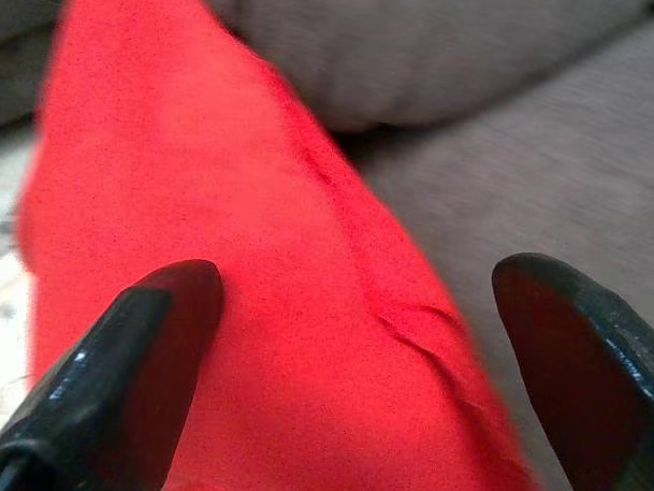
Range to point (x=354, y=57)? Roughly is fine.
14cm
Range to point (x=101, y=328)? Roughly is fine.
7cm
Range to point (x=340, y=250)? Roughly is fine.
11cm
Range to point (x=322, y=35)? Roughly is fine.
13cm
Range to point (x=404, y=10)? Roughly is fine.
13cm
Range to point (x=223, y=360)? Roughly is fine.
10cm
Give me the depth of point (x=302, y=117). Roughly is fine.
14cm
